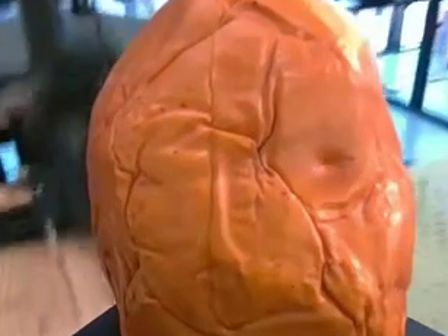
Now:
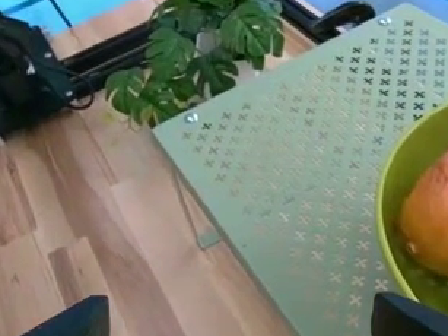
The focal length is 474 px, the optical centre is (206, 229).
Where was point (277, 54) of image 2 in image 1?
hidden
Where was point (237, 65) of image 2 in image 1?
hidden
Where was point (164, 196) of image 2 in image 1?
hidden
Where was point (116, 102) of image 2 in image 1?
hidden
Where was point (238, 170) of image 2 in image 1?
hidden
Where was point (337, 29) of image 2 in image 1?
hidden
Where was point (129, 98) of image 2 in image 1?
hidden
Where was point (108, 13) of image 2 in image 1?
hidden
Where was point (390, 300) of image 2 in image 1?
on the gripper
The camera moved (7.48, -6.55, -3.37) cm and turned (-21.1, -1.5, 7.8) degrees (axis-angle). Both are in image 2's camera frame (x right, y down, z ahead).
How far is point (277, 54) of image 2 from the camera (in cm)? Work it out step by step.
Same point in image 1: hidden, so can't triangulate
Depth by eye ≈ 49.0 cm
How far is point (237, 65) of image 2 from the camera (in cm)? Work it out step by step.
Same point in image 1: hidden, so can't triangulate
Depth by eye ≈ 48.7 cm
